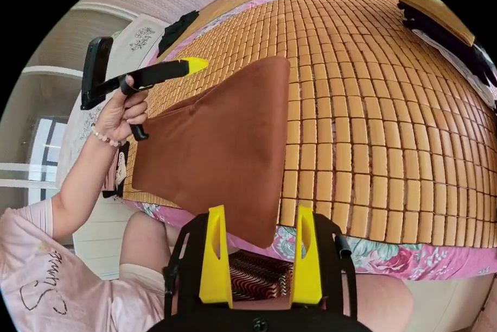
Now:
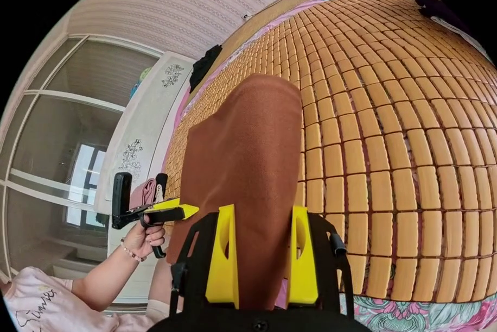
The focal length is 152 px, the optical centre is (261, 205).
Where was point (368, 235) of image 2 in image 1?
[297, 186]
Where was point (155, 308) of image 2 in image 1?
[131, 271]
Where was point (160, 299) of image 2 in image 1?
[135, 262]
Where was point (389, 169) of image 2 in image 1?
[317, 143]
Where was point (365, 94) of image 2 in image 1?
[313, 86]
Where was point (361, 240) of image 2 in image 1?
[293, 189]
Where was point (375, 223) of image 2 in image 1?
[303, 178]
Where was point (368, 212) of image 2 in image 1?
[298, 171]
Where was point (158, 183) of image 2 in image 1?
[120, 151]
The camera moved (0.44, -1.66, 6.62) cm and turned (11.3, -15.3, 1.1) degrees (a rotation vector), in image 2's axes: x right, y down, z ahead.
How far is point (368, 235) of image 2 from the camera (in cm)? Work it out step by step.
Match in image 1: (297, 186)
Lens distortion: too large to triangulate
Depth by eye ≈ 11.7 cm
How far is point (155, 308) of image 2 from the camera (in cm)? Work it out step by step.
Match in image 1: (131, 271)
Lens distortion: too large to triangulate
Depth by eye ≈ 31.2 cm
